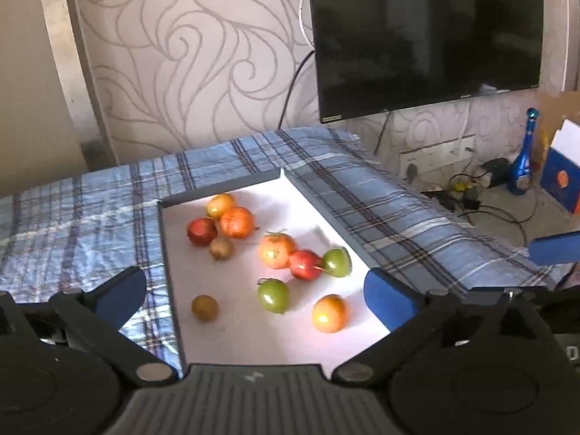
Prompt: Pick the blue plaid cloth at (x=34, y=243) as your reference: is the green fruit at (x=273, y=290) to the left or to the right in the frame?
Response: right

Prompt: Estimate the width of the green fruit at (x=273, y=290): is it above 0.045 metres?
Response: no

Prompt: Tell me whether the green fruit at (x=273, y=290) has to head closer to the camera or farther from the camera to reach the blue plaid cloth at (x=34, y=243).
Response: farther

